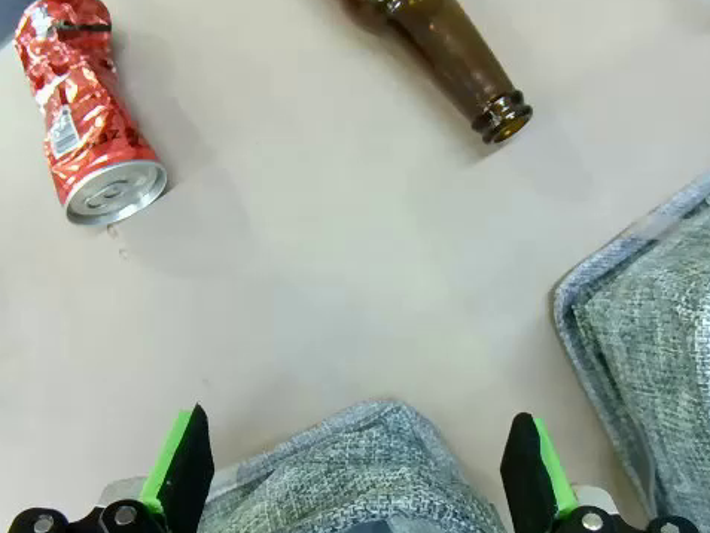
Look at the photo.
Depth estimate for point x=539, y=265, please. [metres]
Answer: Approximately 0.228 metres
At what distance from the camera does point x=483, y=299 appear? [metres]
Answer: Approximately 0.225 metres
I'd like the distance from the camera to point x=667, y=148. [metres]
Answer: Approximately 0.244 metres
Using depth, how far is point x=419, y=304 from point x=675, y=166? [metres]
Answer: Approximately 0.154 metres
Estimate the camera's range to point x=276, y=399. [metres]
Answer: Approximately 0.220 metres
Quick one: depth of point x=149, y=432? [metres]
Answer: Approximately 0.220 metres
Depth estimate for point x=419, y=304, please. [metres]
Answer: Approximately 0.225 metres
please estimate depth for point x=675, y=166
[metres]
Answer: Approximately 0.240 metres
